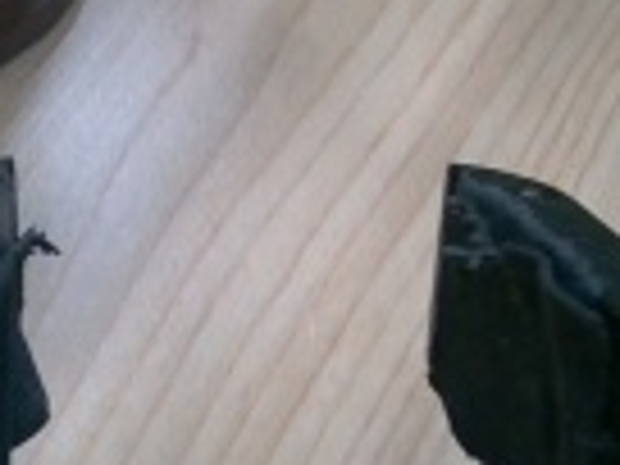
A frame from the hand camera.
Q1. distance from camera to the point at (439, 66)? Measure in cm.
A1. Close to 22.2 cm.

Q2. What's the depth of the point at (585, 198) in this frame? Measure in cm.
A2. Somewhere near 21.8 cm.

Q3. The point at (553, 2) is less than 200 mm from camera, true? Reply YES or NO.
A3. NO

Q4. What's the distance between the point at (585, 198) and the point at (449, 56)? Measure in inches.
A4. Approximately 1.6 in.

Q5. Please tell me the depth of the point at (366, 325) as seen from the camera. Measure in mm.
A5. Depth: 189 mm.

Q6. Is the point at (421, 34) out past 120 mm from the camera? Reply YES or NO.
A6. YES

